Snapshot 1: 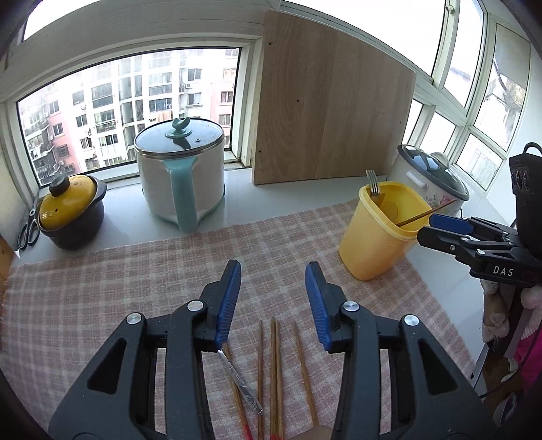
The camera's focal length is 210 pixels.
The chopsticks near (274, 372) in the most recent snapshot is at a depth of 207 millimeters.
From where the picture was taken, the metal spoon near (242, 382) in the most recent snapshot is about 192 millimeters away.
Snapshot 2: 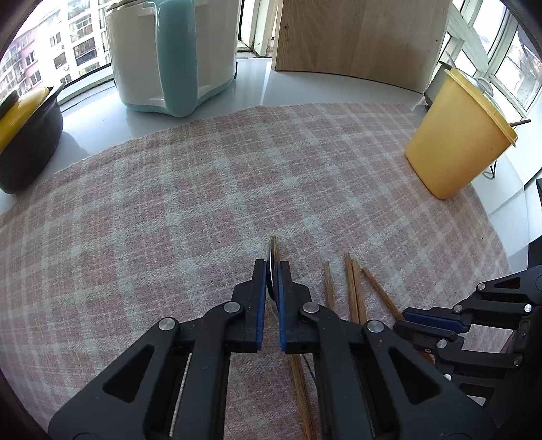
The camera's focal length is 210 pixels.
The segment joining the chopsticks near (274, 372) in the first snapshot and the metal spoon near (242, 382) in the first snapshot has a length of 43 millimeters.
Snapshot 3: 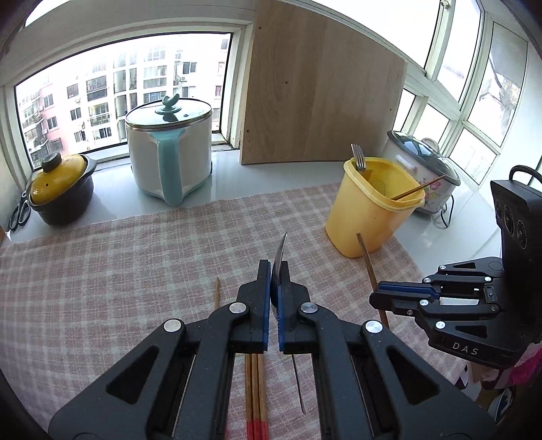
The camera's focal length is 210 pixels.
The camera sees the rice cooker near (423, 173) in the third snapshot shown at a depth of 412 millimeters.
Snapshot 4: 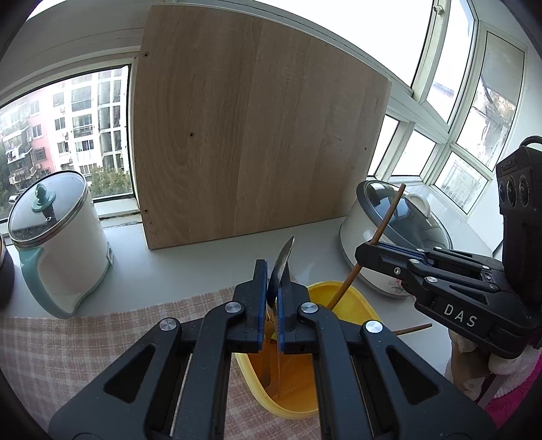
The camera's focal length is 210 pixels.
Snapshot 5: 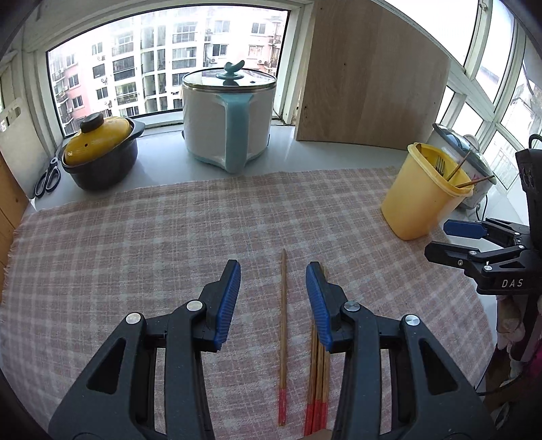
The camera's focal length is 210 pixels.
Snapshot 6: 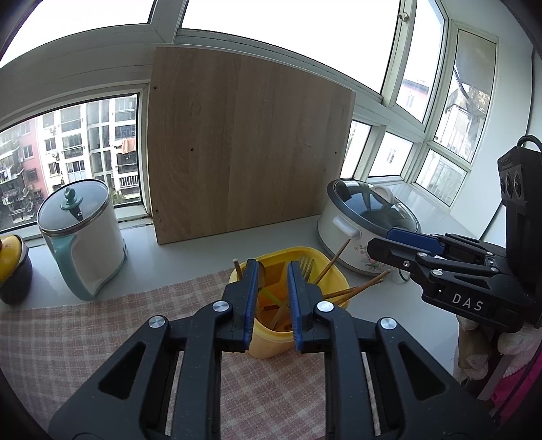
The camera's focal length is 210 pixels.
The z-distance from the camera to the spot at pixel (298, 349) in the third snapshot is 66 millimeters.
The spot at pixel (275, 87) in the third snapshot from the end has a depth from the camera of 294 millimeters.
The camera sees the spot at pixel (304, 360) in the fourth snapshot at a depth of 251 millimeters.
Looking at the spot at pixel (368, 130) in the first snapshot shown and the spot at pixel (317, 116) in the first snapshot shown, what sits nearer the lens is the spot at pixel (317, 116) in the first snapshot shown.
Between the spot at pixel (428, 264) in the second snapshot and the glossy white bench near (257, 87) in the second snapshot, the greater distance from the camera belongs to the glossy white bench near (257, 87) in the second snapshot.
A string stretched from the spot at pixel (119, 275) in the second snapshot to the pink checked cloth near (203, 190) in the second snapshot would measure 93 millimeters.
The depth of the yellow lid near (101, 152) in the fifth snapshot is 236 millimeters.
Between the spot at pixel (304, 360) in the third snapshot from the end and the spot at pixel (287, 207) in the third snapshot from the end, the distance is 305 millimeters.
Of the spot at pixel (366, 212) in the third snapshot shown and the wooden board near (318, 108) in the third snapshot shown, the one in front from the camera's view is the spot at pixel (366, 212) in the third snapshot shown.
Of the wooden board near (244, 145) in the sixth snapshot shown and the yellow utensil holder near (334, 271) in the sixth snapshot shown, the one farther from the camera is the wooden board.
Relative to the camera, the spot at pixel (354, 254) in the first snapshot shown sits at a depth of 324 millimeters.
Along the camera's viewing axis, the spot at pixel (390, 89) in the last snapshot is 694 millimeters out.
